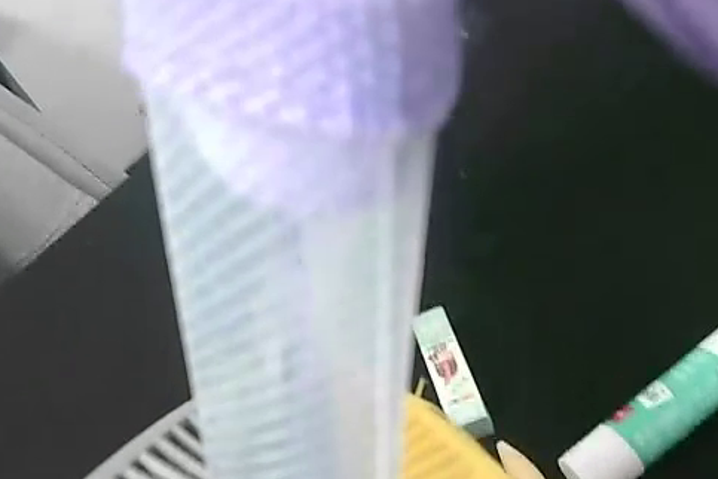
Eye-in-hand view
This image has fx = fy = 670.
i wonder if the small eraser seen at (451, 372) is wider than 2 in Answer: no
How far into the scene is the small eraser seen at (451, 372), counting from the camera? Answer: 30.0 cm
